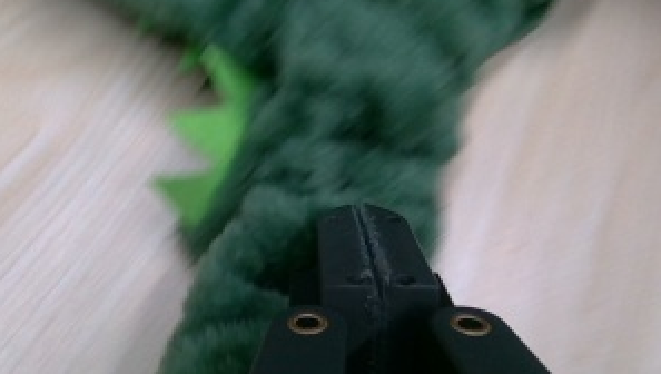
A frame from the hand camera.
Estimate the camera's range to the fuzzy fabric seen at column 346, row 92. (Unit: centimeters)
11.1 cm

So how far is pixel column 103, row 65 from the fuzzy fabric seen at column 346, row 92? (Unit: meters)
0.078 m

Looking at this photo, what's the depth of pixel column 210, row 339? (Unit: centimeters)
8.7 cm

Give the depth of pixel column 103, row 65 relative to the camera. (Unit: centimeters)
14.2 cm

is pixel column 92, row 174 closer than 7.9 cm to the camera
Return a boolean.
false

